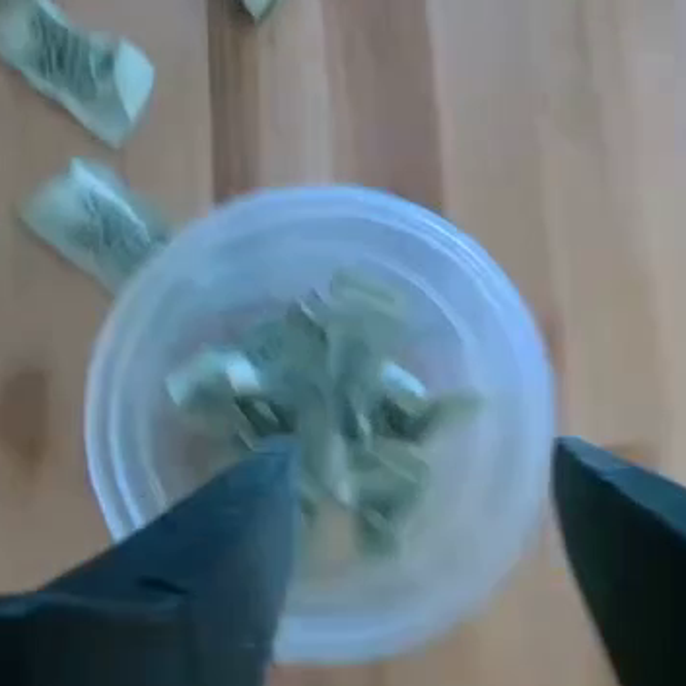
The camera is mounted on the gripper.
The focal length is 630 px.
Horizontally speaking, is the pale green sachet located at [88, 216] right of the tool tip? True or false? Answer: False.
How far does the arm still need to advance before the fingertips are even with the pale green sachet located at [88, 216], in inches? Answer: Approx. 5 inches.
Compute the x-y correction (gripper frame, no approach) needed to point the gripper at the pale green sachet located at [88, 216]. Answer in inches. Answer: 4 inches left, 1 inch up.
